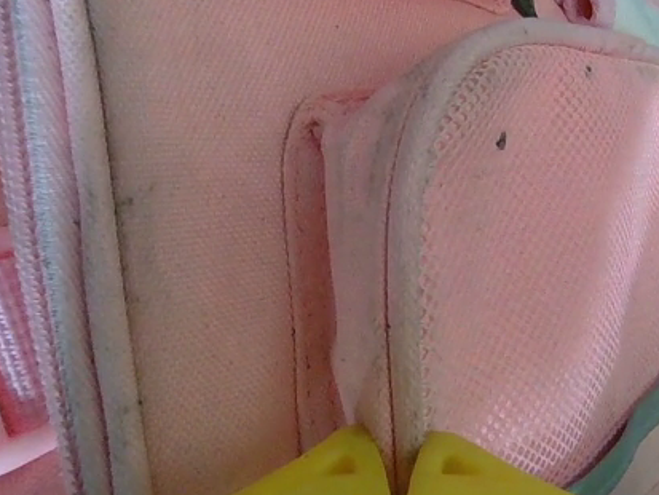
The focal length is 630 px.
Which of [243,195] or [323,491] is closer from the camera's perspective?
[323,491]

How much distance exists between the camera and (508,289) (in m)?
0.103

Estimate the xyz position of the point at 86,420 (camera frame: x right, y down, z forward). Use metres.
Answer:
(-0.033, 0.024, 0.090)

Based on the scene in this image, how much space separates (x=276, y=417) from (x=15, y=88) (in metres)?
0.063

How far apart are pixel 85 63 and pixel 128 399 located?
47mm

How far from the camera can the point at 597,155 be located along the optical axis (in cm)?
12.2

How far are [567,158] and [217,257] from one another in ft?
0.217

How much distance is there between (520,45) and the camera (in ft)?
0.344

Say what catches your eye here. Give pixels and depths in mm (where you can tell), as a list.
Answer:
- mesh pocket (567, 253)
- backpack (201, 176): 101 mm

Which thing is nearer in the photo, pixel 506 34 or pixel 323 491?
pixel 323 491

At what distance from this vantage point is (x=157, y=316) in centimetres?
9.6

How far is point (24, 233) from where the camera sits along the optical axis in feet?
0.288

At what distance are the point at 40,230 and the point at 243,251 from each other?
3.1cm

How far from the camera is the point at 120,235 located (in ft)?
0.304

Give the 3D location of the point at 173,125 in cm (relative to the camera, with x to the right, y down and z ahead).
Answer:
(-2.4, -1.9, 9.8)

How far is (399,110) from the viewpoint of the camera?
0.315 feet

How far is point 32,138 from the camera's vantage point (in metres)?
0.086
